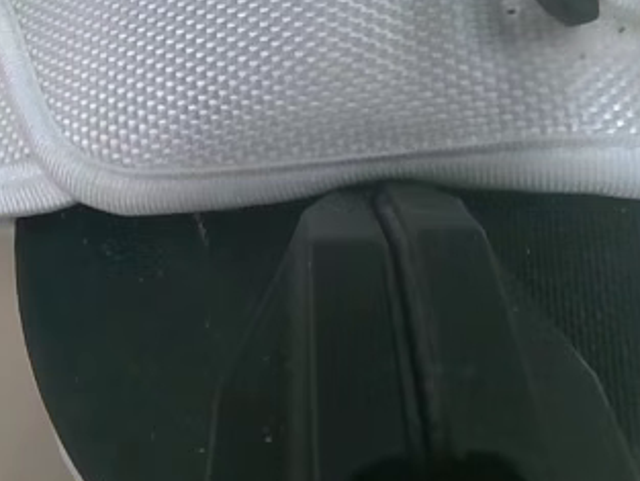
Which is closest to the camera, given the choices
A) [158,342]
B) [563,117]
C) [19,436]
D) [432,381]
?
[432,381]

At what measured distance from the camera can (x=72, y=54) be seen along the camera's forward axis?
110mm

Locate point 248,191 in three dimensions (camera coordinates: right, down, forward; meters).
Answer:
(-0.009, -0.006, 0.101)

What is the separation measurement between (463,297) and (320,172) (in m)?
0.033

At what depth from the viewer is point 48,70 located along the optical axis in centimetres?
11.3

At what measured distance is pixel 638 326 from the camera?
8.8 centimetres

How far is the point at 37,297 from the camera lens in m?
0.117

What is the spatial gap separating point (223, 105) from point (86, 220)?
0.031 meters

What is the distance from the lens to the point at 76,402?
11.1cm

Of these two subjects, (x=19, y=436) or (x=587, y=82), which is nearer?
(x=587, y=82)

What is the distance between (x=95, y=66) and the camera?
10.8 cm

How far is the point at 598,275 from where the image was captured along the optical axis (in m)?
0.091

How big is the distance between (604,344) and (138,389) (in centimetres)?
5.8

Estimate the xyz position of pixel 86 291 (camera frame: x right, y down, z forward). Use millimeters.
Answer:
(-33, 7, 113)

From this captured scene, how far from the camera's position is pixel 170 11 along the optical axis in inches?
4.03

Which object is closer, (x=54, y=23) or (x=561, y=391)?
(x=561, y=391)

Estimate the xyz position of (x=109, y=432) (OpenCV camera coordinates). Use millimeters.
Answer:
(-28, 25, 108)

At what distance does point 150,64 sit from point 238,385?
0.053 metres

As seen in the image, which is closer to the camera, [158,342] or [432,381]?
[432,381]

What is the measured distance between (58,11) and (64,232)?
0.104ft

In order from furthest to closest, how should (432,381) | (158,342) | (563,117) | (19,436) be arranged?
(19,436) > (158,342) > (563,117) > (432,381)

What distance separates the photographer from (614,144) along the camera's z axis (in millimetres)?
82

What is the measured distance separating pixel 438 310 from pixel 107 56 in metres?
0.064
